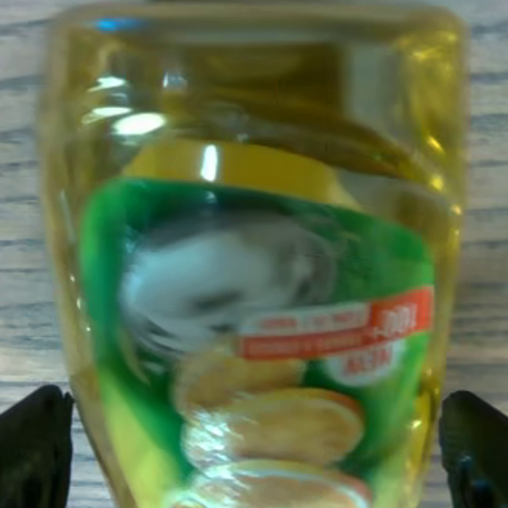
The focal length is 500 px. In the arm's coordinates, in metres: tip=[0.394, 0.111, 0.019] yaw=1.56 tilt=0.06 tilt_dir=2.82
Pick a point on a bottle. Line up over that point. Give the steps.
Bottle: pixel (259, 250)
Spot straight below the gripper: (268, 414)
Offset right in the picture ≈ -0.001 m
Offset up in the picture ≈ 0.037 m
Picture right, in the arm's axes = (cos(yaw), sin(yaw)) = (cos(1.56), sin(1.56)) = (0.011, 1.000)
Picture up, in the arm's axes = (-sin(yaw), cos(yaw)) = (-1.000, 0.011)
Move = offset right × picture right + offset up × picture up = -0.001 × (0.011, 1.000) + 0.037 × (-1.000, 0.011) = (-0.037, -0.001) m
New position = tip + move = (0.394, 0.111) + (-0.037, -0.001) = (0.357, 0.110) m
Distance to move = √((-0.037)² + (-0.001)²) = 0.037 m
Lined up before the move (within 0.02 m)? 0.037 ≥ 0.02, so no
